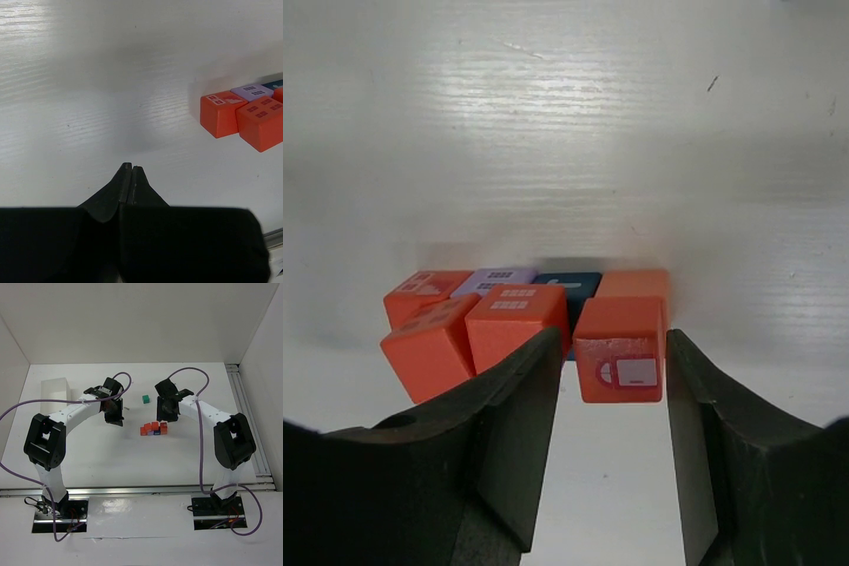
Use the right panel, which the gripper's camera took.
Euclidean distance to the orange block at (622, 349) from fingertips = 1.0 cm
